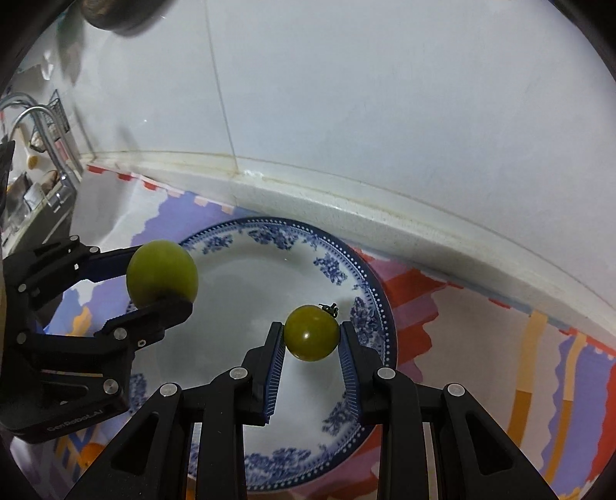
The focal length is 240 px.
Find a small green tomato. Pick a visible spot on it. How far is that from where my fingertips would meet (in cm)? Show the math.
Where the fingertips would meet: at (313, 329), depth ≈ 12.9 cm
Small green tomato: at (311, 333), depth ≈ 10.4 cm
Ahead = object depth - fingertip depth = 10.4 - 12.9 = -2.5 cm
Right of the fingertips ≈ -0.1 cm
Down from the fingertips ≈ -0.6 cm
Distance = √(ahead² + right² + down²) = √((-2.5)² + (-0.1)² + (-0.6)²) = 2.6 cm
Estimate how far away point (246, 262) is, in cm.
19.8
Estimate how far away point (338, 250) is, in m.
0.19
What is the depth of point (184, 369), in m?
0.15
